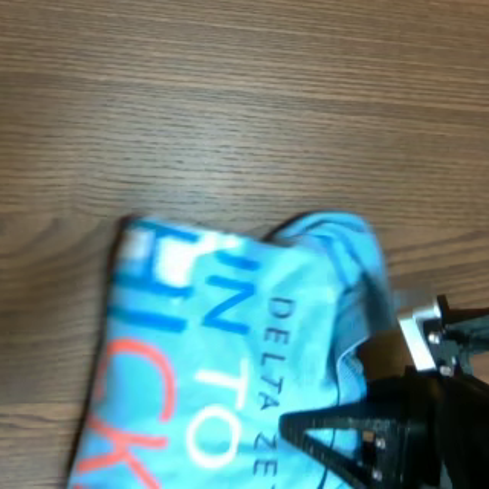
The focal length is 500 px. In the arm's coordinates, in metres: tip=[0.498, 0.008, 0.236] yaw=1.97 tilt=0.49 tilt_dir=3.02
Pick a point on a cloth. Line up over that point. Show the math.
Cloth: at (243, 315)
Spot straight below the gripper: (112, 252)
Error right in the picture ≈ 0.086 m
Error up in the picture ≈ -0.043 m
Picture right, in the arm's axes = (cos(yaw), sin(yaw)) = (cos(1.97), sin(1.97)) = (-0.389, 0.921)
Picture up, in the arm's axes = (-sin(yaw), cos(yaw)) = (-0.921, -0.389)
Move = error right · picture right + error up · picture up = 0.086 · (-0.389, 0.921) + (-0.043) · (-0.921, -0.389) = (0.006, 0.096) m
Goal = tip + move = (0.498, 0.008) + (0.006, 0.096) = (0.504, 0.104) m
Length of the move = √(0.006² + 0.096²) = 0.096 m
Lined up before the move (within 0.02 m)? 0.096 ≥ 0.02, so no
